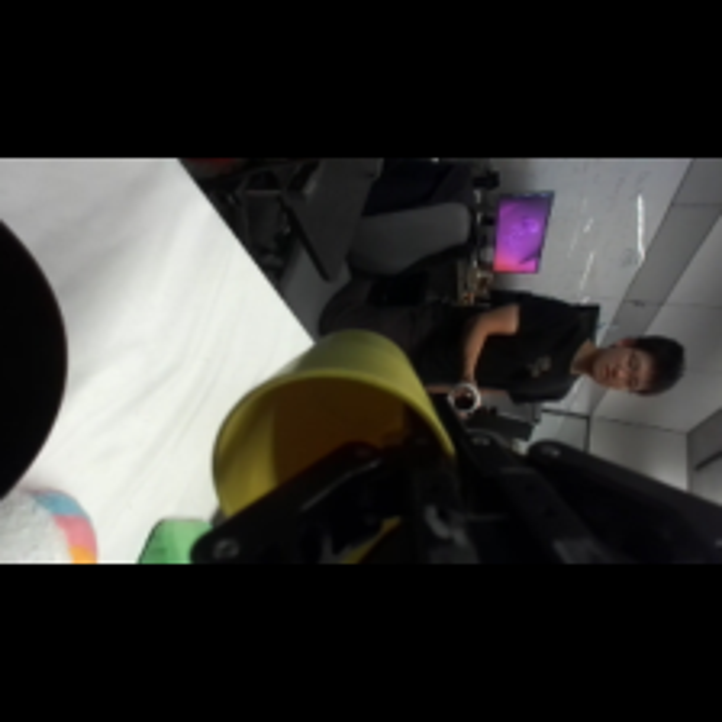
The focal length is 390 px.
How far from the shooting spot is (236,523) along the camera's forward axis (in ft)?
0.287

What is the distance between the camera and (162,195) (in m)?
0.322

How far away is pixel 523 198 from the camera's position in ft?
9.018

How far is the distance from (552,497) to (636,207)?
11.069 feet

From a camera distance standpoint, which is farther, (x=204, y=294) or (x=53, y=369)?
(x=204, y=294)

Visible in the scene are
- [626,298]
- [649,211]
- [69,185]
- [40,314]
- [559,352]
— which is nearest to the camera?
[40,314]

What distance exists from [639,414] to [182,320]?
4.659 m

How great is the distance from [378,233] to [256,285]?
136.3cm

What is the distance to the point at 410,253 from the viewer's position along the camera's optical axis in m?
1.754

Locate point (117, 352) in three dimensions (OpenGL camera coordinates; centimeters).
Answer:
(-19.0, 1.0, -30.2)

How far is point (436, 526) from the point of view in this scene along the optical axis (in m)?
0.078

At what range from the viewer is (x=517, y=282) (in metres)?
3.290

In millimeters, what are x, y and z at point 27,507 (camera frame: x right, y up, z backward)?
(-184, -78, -214)

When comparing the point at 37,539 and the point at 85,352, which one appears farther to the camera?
the point at 85,352

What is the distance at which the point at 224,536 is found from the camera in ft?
0.275

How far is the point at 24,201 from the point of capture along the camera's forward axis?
23.3cm

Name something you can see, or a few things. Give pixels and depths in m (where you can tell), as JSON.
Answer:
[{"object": "cup", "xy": [330, 423]}, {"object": "person", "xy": [565, 362], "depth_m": 1.630}, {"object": "bowl", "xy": [24, 372], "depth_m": 0.203}]

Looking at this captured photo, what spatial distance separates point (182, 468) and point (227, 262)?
21.3 centimetres
